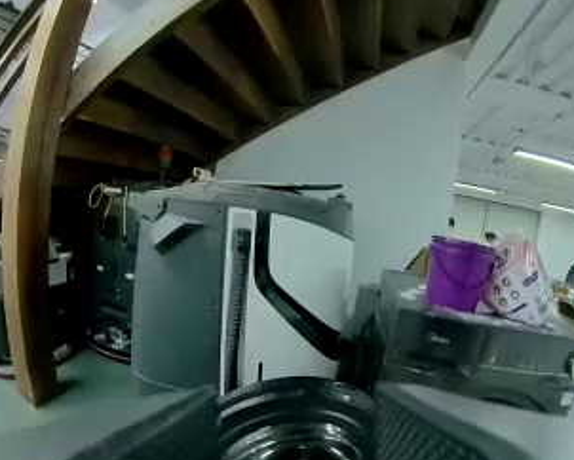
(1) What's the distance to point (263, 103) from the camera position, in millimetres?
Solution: 1786 mm
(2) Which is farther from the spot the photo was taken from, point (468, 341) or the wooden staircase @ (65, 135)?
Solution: the wooden staircase @ (65, 135)
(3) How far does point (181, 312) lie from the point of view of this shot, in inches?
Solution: 29.7 in
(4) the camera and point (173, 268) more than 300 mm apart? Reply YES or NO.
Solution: YES
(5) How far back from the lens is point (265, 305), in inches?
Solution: 29.2 in
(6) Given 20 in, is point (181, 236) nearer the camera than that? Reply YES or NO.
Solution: NO
